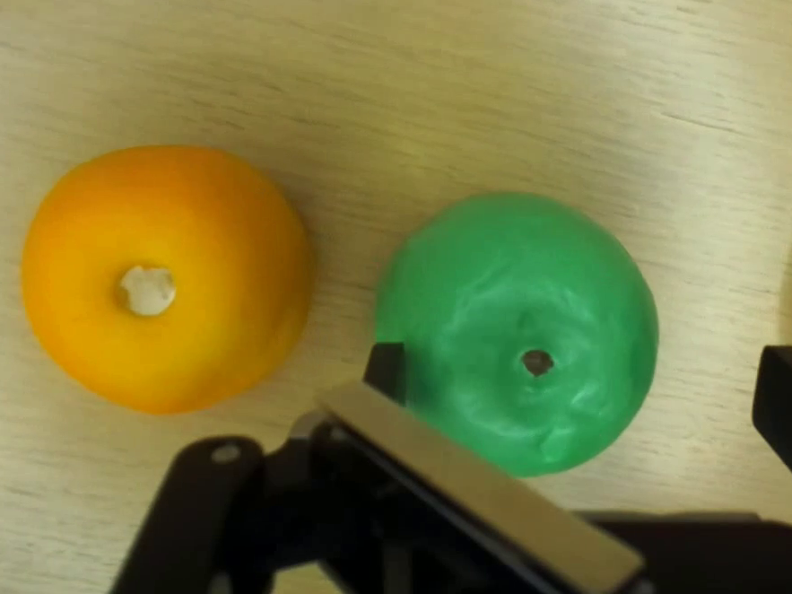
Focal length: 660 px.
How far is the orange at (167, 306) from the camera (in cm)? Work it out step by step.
Real size ≈ 7.2 cm
Edge pixels: (167, 146), (167, 412)
Size in pixels = 412 − 146 = 266 px
Distance from the camera = focal length × real size ÷ size in pixels = 660 × 7.2 ÷ 266 = 17.9 cm
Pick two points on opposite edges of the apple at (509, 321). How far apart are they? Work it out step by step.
Real size ≈ 7.6 cm
Edge pixels: (399, 250), (641, 406)
Size in pixels = √((641 − 399)² + (406 − 250)²) = 288 px
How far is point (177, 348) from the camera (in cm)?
17.0
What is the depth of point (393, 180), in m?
0.22
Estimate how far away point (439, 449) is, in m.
0.10
